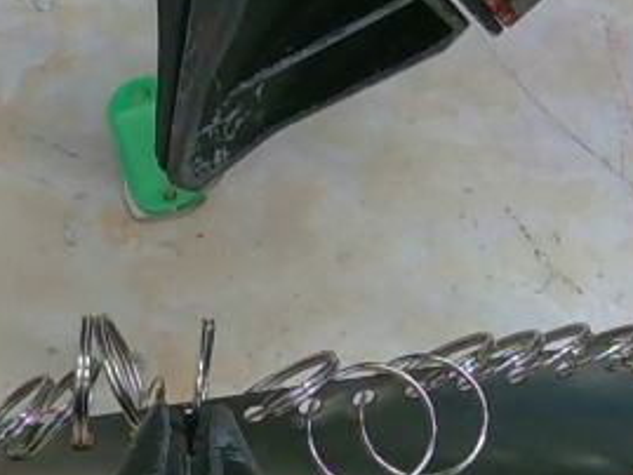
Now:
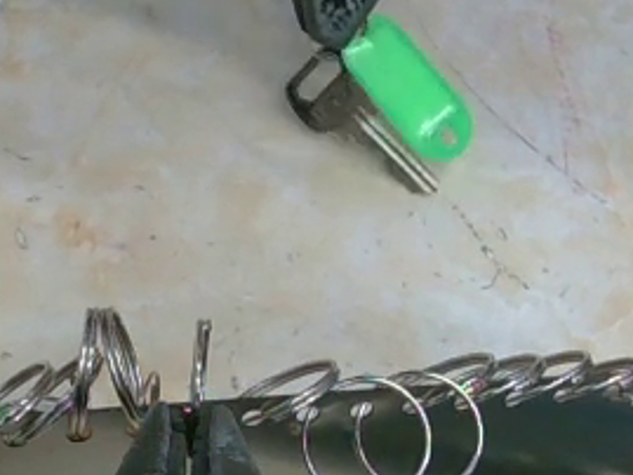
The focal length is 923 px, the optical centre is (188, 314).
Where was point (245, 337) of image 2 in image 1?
[293, 338]
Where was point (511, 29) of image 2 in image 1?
[568, 29]
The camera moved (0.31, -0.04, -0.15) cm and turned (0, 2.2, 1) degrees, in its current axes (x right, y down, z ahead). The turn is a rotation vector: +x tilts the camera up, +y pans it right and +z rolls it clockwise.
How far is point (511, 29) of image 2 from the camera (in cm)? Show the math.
Match in image 1: (568, 29)
Lens distortion: small
Corrected for the turn = (568, 29) rotated by (0, -2.2, -1) degrees = (522, 27)
Shift in x = 522 - 511 = 11 px
Pixels from centre = 522 - 188 = 334 px
Depth = (focal length * move right - pixels from centre * move ahead) / shift = (923 * 0.31 - 334 * (-0.15)) / 11 = (286.13 - (-50.1)) / 11 = 336.23 / 11 = 30.6 cm
